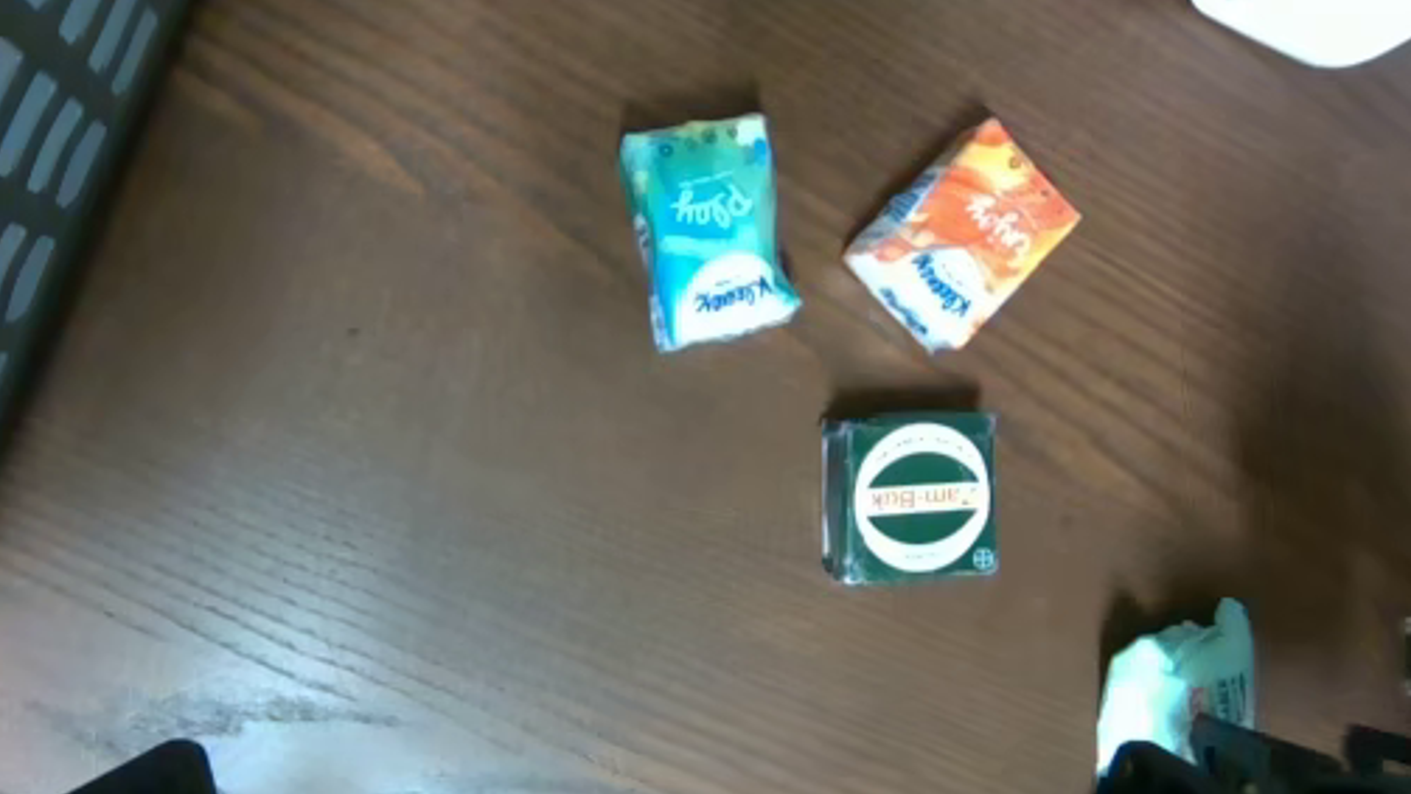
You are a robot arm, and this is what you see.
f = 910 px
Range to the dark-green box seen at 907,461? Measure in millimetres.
Close to 341 mm.
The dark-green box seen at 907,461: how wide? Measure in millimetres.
I'd estimate 66 mm.
